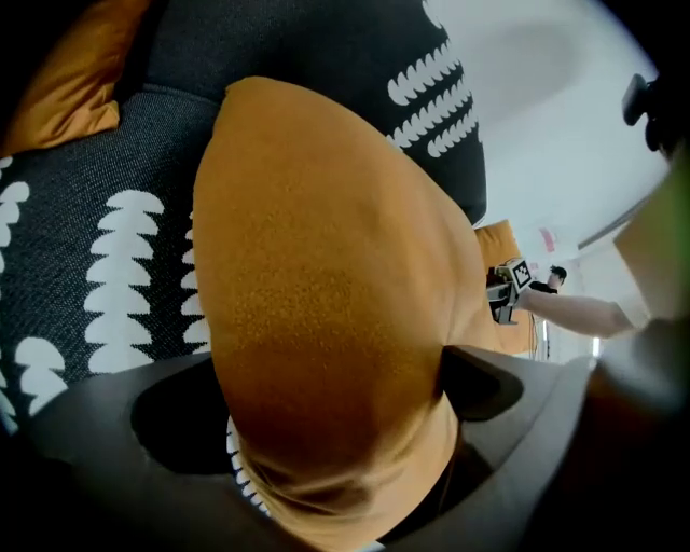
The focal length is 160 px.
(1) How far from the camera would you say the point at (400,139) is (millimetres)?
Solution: 228 millimetres
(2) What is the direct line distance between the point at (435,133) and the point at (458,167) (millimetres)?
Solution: 139 millimetres
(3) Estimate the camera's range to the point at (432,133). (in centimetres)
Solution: 22.2 centimetres
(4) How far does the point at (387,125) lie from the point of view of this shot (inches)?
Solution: 8.0 inches
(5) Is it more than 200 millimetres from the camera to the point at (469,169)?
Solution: yes
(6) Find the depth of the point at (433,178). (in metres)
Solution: 0.323 metres
